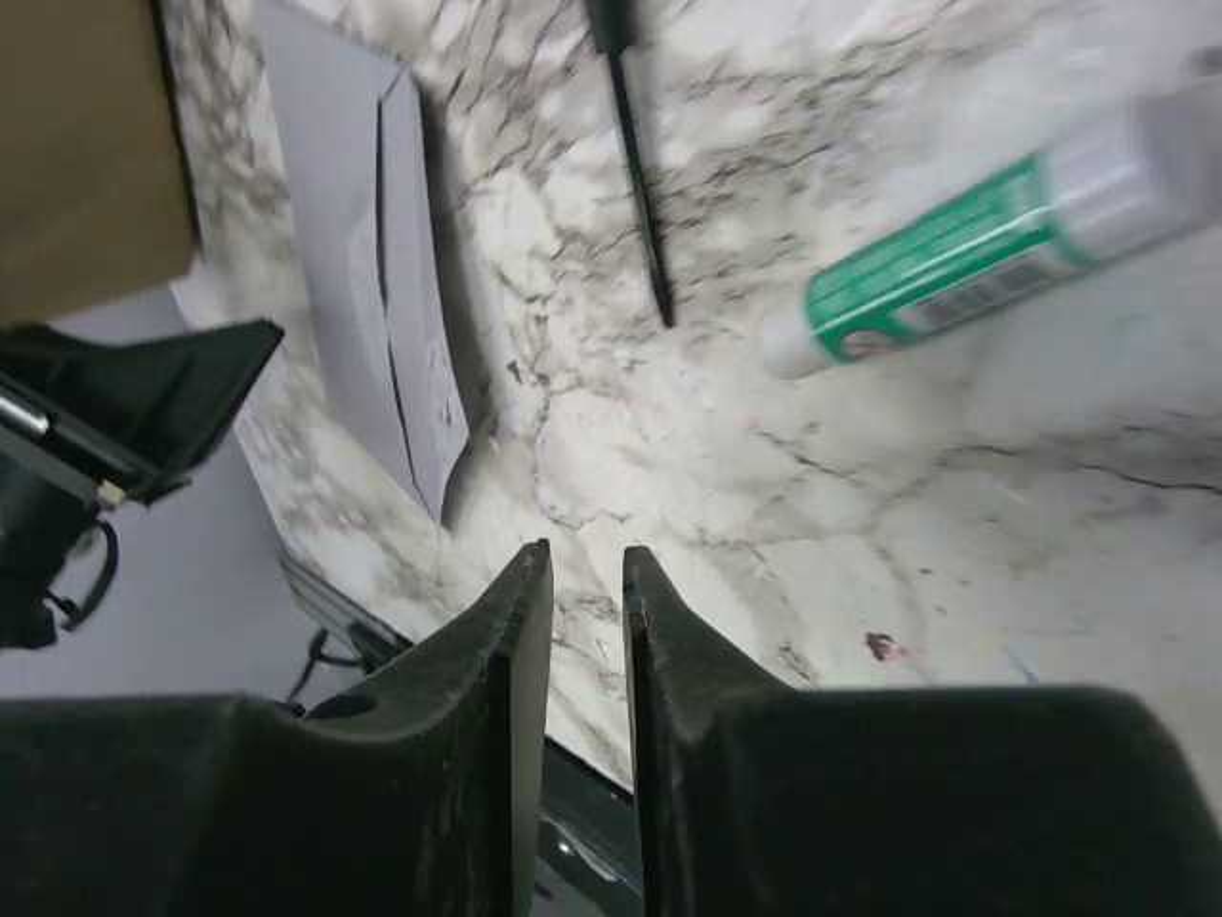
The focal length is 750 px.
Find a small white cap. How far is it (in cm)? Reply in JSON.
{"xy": [787, 348], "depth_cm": 15.5}
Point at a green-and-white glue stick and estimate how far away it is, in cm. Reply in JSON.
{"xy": [1127, 180], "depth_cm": 10.1}
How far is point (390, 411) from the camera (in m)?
0.373
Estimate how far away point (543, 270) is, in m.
0.233
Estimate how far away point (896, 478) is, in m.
0.167
